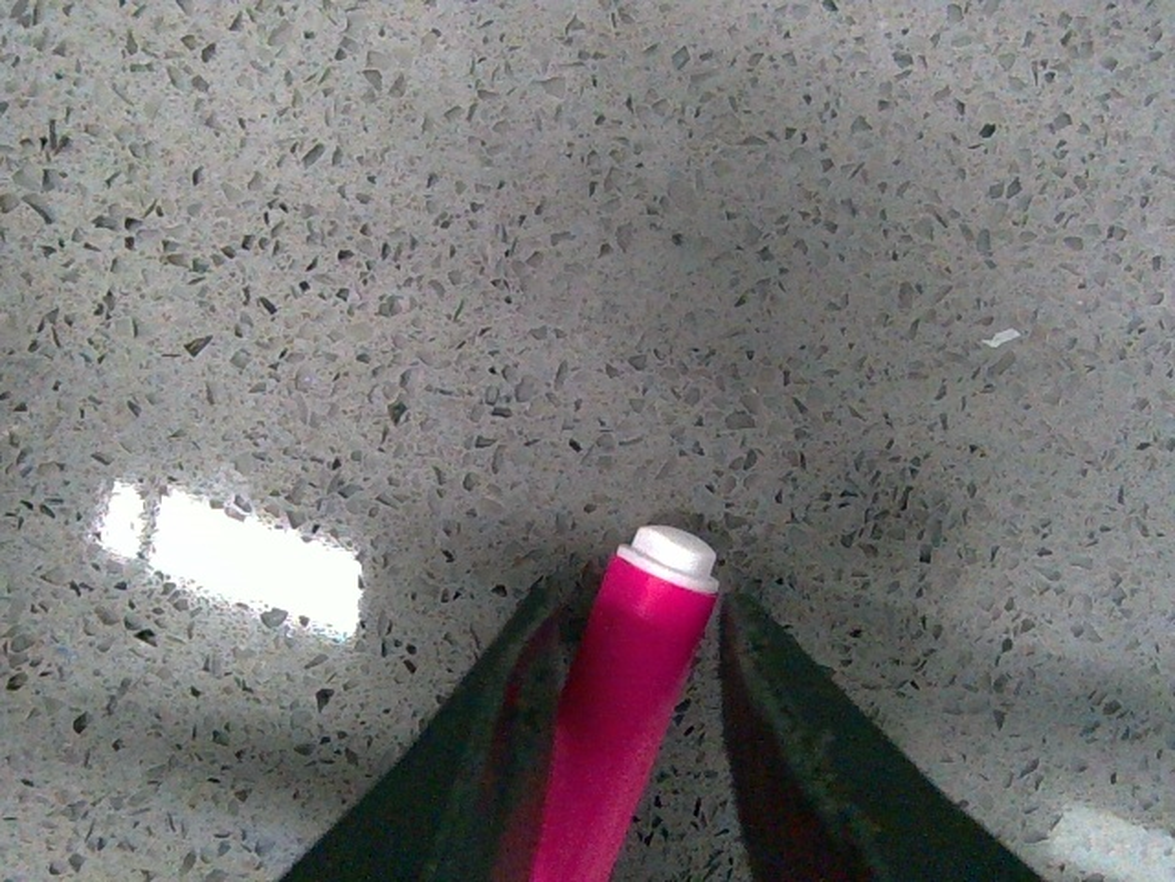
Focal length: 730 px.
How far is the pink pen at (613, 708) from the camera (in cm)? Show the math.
Physical size ≈ 1.4 cm
Endpoints: (565, 690), (666, 728)
Size in pixels = sqrt((666 - 565)^2 + (728 - 690)^2) = 108 px
Depth = focal length * physical size / size in pixels = 730 * 1.4 / 108 = 9.5 cm
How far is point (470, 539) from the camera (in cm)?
10.1
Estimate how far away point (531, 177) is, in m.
0.10
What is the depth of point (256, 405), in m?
0.10
